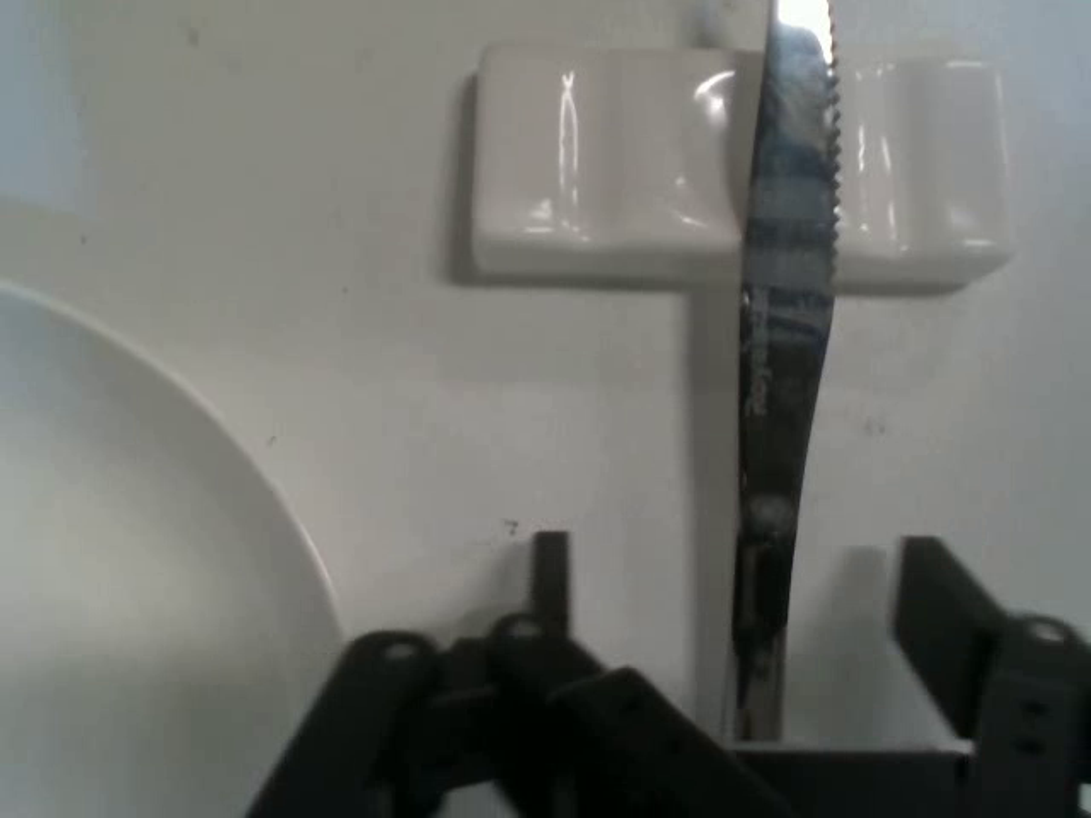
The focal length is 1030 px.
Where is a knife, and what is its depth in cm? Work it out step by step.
Position in the image: (786, 307)
Opposite edges: (740, 367), (820, 371)
Size in pixels = √((820 − 740)² + (371 − 367)²) = 80 px
Physical size ≈ 1.5 cm
Depth = focal length × physical size / size in pixels = 1030 × 1.5 / 80 = 19.3 cm
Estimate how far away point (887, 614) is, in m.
0.201
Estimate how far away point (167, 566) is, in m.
0.189
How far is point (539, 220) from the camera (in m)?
0.190
